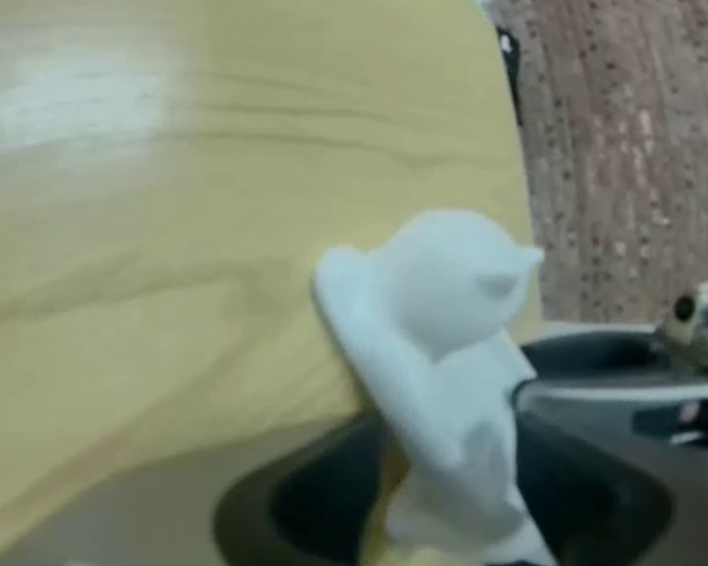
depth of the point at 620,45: It's roughly 68.4 centimetres from the lens.
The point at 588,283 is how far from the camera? That's 109.5 centimetres.
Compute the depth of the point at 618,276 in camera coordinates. It's 96.7 centimetres away.
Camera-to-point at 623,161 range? It's about 84.2 centimetres away.
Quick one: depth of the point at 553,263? It's about 122.4 centimetres away.
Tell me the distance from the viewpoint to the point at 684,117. The point at 684,117 sits about 55.6 centimetres away.
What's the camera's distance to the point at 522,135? It's about 120.7 centimetres away.
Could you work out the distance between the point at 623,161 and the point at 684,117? About 39.0 centimetres apart.
